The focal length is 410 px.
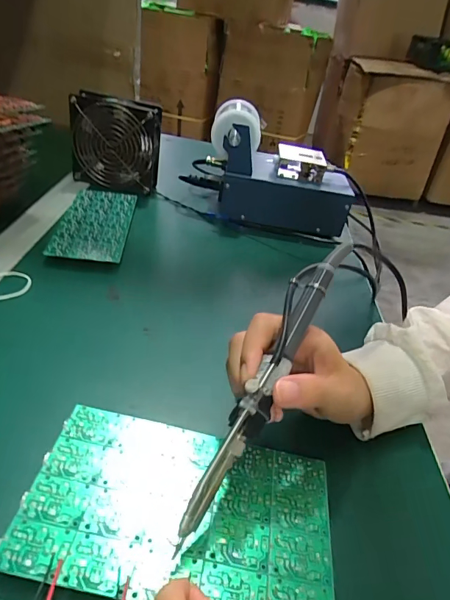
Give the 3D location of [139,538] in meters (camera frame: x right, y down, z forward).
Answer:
(-0.047, 0.130, 0.224)

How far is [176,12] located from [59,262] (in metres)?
1.555

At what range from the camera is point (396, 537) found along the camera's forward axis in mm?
267

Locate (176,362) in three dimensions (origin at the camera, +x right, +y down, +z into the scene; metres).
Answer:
(-0.049, 0.063, 0.413)

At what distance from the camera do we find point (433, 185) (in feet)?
8.082

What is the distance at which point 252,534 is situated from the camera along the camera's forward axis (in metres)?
0.235

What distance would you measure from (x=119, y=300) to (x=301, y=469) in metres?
0.242

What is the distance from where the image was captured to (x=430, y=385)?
1.033 ft

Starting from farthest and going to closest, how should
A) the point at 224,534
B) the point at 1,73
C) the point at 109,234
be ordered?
the point at 1,73, the point at 109,234, the point at 224,534

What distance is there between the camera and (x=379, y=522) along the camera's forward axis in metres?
0.273

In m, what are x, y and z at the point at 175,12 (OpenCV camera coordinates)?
(-0.189, -1.093, 1.558)

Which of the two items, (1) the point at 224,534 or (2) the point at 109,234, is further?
(2) the point at 109,234

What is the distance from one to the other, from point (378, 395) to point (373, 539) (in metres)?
0.093

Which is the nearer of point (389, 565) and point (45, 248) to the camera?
point (389, 565)

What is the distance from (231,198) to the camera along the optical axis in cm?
56.0

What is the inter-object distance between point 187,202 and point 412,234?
2.037m

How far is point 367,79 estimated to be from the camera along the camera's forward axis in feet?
6.336

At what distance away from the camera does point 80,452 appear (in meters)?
0.257

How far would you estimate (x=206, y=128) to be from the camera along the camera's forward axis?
2.332 metres

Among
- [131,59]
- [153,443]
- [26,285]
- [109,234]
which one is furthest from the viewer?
[131,59]

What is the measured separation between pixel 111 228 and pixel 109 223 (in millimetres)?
12

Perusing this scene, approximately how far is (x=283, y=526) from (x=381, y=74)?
2.077 metres

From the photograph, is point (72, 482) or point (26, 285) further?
point (26, 285)
